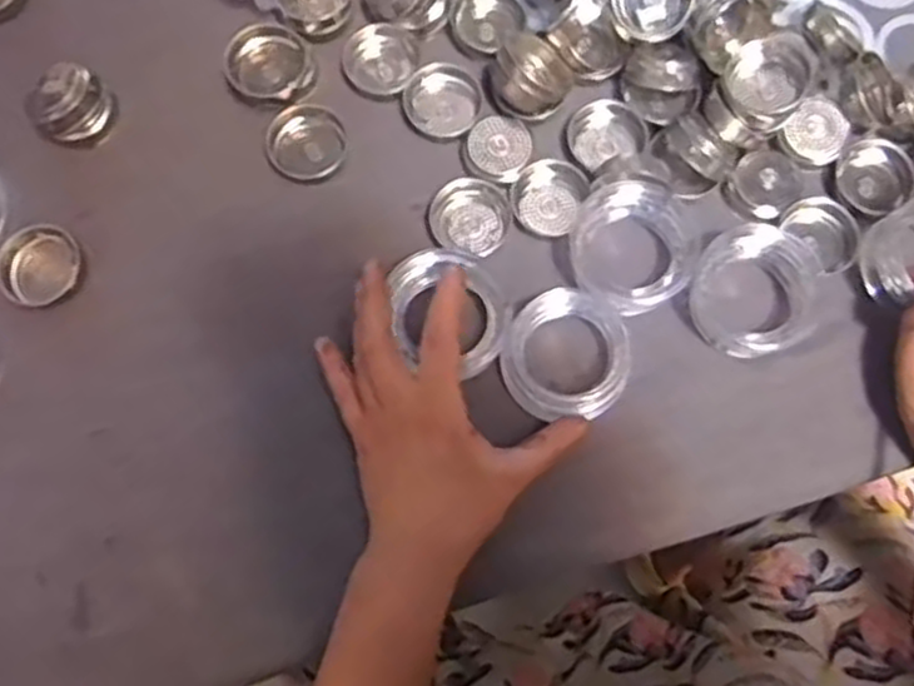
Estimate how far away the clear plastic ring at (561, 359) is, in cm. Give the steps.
Edges: (562, 287), (562, 417)
Actual size ≈ 7.1 cm
Size in pixels = 417 - 287 = 130 px
Focal length ≈ 880 px
Depth = focal length * actual size / size in pixels = 880 * 7.1 / 130 = 48.1 cm
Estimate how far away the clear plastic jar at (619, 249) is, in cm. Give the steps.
Edges: (632, 179), (632, 316)
Actual size ≈ 7.5 cm
Size in pixels = 316 - 179 = 137 px
Depth = focal length * actual size / size in pixels = 880 * 7.5 / 137 = 48.2 cm
